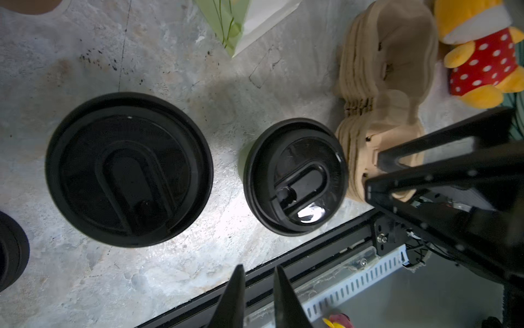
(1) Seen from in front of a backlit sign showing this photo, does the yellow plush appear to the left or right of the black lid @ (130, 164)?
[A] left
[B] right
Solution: [B]
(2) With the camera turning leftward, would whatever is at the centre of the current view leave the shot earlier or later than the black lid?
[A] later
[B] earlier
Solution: [B]
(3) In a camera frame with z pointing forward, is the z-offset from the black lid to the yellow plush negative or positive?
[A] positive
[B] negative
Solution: [A]
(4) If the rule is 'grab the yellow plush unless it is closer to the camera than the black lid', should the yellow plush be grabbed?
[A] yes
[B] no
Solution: [A]
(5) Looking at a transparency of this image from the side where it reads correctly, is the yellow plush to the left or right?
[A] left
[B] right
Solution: [B]
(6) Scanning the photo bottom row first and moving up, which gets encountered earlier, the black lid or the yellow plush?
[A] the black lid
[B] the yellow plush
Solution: [A]
